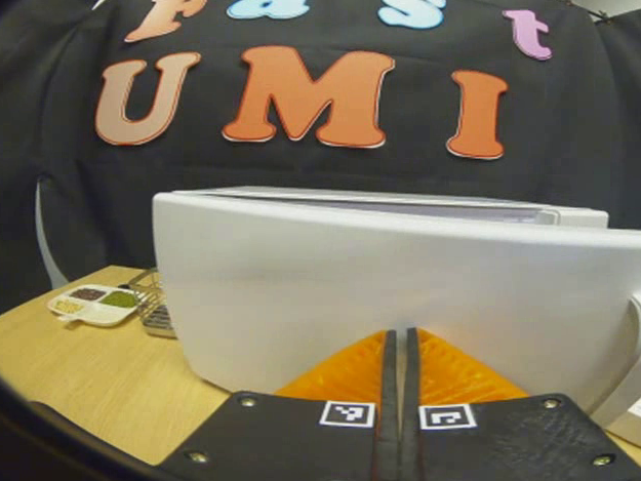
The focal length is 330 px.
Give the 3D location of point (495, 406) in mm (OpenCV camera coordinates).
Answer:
(48, 60, 78)

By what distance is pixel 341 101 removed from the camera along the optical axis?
0.703 m

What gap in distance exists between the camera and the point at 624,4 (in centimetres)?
51.4

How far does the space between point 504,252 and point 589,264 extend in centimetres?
4.5

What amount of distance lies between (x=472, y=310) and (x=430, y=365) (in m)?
0.044

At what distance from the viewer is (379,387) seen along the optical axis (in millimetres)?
109

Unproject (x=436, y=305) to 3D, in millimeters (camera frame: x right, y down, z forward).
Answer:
(56, 38, 154)

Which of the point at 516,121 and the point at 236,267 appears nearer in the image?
the point at 236,267

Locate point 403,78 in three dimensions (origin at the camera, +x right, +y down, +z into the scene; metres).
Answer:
(0.185, -0.445, 0.684)

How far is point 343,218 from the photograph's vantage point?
6.41 inches

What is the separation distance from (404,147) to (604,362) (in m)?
0.690

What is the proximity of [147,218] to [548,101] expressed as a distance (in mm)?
1173

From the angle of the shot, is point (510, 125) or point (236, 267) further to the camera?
point (510, 125)

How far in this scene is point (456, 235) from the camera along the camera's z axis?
139 millimetres

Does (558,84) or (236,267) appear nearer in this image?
(236,267)

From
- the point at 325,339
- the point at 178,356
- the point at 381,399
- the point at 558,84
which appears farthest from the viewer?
the point at 558,84

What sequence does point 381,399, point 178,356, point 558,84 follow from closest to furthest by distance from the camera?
1. point 381,399
2. point 178,356
3. point 558,84

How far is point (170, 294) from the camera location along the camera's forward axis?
26.2 cm

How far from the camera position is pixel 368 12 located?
0.661 m

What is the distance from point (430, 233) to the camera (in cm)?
14.5

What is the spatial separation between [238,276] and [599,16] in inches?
55.78

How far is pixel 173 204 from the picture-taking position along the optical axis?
221mm

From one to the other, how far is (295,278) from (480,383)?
0.116 m
